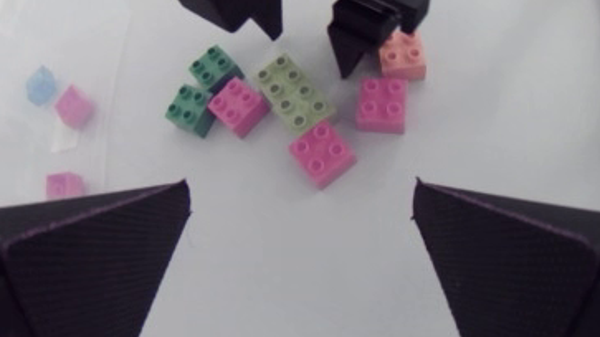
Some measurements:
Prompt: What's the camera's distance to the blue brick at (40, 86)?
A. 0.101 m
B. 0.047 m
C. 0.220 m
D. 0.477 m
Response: C

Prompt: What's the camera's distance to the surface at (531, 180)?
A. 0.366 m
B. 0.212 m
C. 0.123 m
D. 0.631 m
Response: B

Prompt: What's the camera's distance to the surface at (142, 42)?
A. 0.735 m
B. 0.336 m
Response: B

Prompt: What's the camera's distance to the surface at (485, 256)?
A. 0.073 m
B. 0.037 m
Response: A

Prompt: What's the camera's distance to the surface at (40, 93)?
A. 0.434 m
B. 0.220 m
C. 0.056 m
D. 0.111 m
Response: B

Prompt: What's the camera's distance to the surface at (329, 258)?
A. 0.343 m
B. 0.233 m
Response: B

